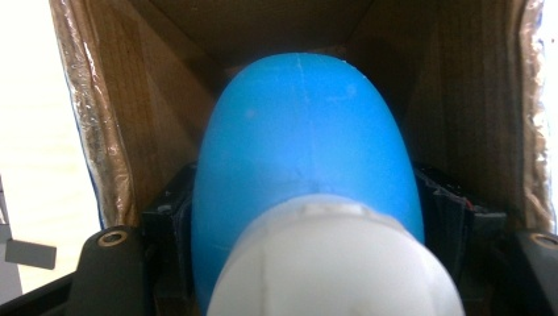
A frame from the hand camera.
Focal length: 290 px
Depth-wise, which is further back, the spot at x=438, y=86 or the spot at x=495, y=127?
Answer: the spot at x=438, y=86
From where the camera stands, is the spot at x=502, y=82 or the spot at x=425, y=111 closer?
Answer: the spot at x=502, y=82
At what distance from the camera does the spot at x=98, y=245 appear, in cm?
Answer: roughly 6.2 centimetres
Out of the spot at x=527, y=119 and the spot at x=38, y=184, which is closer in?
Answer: the spot at x=527, y=119
